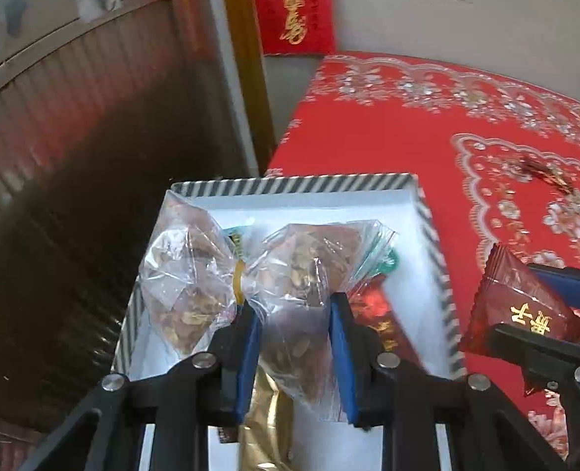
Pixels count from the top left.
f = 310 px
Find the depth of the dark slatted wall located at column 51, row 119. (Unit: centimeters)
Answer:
24.0cm
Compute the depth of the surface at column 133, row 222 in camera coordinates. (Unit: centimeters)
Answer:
41.4cm
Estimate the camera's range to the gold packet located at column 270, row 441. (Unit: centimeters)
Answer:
14.5cm
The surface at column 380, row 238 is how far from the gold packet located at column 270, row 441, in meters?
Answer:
0.129m
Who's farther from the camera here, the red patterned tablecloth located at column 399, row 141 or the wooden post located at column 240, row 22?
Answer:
the wooden post
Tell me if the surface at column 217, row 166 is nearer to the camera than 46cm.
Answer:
no
